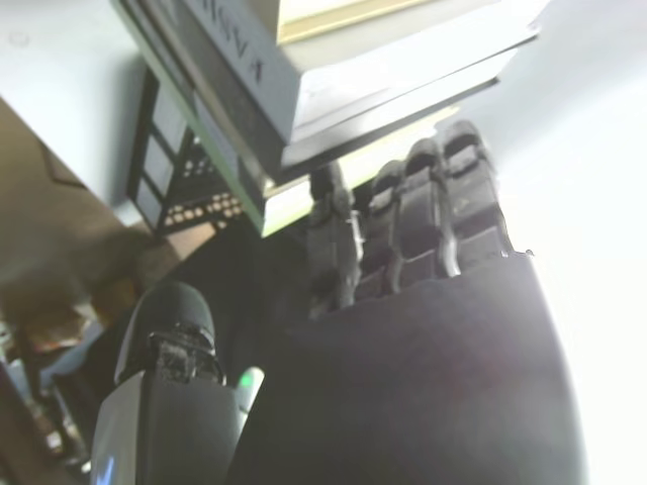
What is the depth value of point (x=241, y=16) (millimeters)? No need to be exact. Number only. 104
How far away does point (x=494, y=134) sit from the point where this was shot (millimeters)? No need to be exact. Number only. 399
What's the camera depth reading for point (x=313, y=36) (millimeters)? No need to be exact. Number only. 101
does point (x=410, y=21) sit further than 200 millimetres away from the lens No
